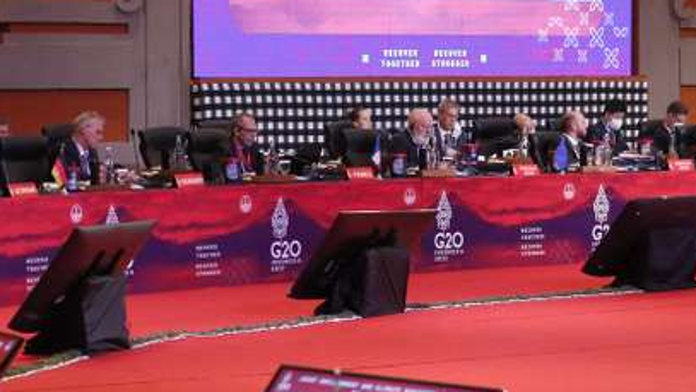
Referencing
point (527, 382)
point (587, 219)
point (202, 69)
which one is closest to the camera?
point (527, 382)

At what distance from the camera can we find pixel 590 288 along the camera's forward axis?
40.9 ft

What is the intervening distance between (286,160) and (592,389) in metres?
5.83

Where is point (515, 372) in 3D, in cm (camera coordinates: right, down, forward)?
(74, 78, 915)

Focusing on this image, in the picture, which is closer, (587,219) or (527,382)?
(527,382)

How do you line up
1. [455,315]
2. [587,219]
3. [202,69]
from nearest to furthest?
[455,315] < [587,219] < [202,69]

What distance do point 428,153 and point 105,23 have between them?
130 inches

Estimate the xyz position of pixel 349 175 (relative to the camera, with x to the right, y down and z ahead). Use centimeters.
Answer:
(1, -13, 1278)

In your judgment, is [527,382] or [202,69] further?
[202,69]

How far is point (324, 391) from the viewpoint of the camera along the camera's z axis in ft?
14.8

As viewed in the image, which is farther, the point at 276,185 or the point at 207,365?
the point at 276,185

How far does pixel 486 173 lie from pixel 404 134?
0.67 meters

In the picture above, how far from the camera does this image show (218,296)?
11884mm

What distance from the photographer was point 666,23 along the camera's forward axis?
59.1 ft

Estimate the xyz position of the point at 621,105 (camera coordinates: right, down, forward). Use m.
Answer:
(1.98, -0.66, 14.87)

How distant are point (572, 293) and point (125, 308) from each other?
309 cm

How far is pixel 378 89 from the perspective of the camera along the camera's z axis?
16.6 metres

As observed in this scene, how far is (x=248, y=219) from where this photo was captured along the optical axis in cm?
1232

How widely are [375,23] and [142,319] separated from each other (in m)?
6.01

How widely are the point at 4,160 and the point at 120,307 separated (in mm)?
2705

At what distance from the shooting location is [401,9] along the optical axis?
16570mm

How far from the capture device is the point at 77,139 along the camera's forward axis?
1235cm

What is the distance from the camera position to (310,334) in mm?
10510
